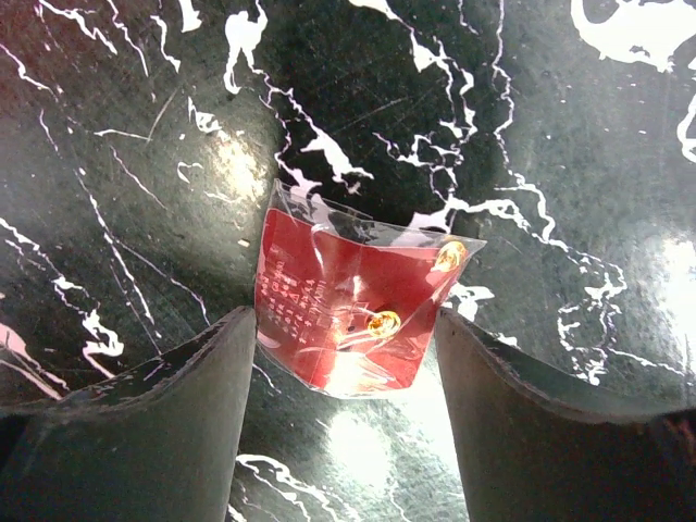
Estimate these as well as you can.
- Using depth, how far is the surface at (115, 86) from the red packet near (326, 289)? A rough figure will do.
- Just about 8 centimeters.
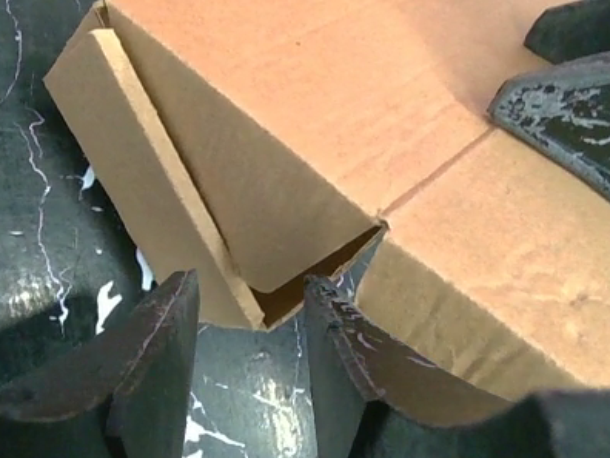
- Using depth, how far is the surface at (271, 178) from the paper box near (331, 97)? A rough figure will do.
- Just about 3 centimeters.
